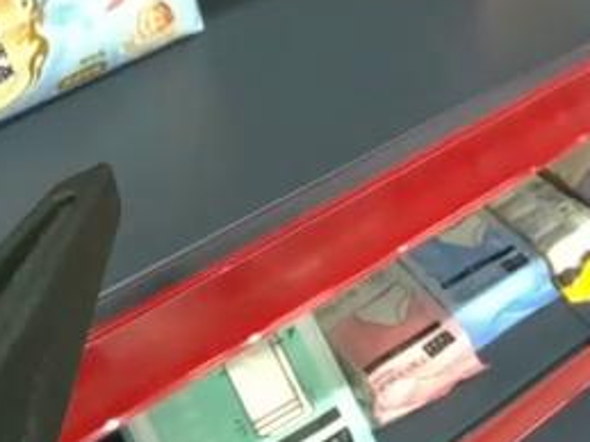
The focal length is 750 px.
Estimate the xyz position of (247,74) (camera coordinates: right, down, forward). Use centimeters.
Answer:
(-2.2, -6.9, 35.7)

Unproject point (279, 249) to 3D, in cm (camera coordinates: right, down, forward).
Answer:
(-0.5, 1.2, 29.4)

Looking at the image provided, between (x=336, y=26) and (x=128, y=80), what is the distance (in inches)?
4.17

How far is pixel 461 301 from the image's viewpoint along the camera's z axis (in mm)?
704

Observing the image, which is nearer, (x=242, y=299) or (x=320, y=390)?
(x=242, y=299)

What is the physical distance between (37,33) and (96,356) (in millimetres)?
147

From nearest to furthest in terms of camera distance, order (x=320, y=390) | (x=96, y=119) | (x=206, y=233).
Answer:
(x=206, y=233) → (x=96, y=119) → (x=320, y=390)

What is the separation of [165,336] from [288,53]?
157mm

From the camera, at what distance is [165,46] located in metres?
0.378

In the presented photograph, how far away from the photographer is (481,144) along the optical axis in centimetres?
33.2

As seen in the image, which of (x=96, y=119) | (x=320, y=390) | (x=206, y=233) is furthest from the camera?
(x=320, y=390)

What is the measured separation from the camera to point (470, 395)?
2.249 ft

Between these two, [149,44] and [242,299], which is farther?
[149,44]

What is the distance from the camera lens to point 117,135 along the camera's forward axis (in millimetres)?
337

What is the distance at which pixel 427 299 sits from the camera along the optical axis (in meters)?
0.710

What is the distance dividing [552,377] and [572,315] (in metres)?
0.072

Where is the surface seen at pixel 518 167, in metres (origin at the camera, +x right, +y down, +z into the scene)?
(0.107, -0.025, 0.348)

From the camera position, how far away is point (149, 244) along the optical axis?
28.8cm

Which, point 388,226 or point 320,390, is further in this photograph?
point 320,390

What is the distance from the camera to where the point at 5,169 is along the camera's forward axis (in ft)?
1.082

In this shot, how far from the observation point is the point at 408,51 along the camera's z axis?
356mm

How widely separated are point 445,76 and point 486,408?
43.2cm

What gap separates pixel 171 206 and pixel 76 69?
0.310 ft
